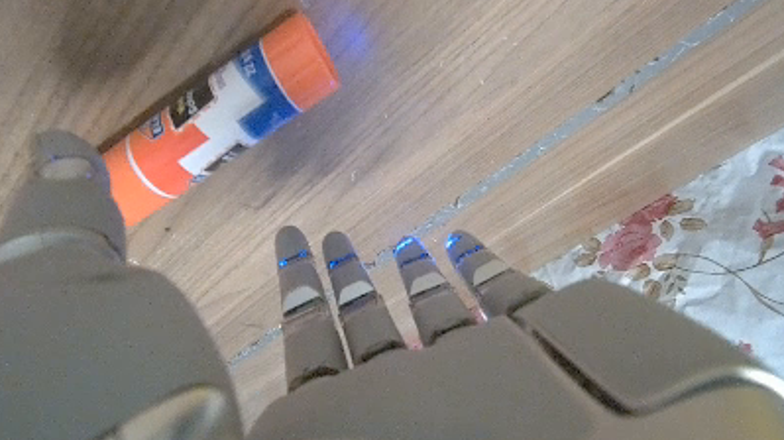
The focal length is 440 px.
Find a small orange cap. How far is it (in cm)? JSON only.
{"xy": [295, 54], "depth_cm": 14.9}
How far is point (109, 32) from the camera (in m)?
0.142
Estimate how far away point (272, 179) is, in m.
0.229
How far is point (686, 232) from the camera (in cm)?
45.1
